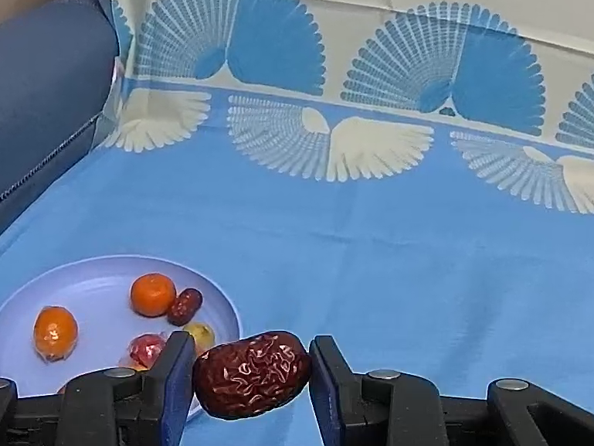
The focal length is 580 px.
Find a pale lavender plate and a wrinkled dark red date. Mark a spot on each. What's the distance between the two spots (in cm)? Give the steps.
Pale lavender plate: at (93, 289), depth ≈ 48.8 cm
Wrinkled dark red date: at (251, 376), depth ≈ 13.1 cm
Difference in the image plane ≈ 14.3 cm
Depth difference = 48.8 - 13.1 = 35.7 cm
Total distance = √(difference in the image plane² + depth difference²) = √(14.3² + 35.7²) = 38.5 cm
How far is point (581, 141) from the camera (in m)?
0.705
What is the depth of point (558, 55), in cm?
67.3
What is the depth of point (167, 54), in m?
0.778
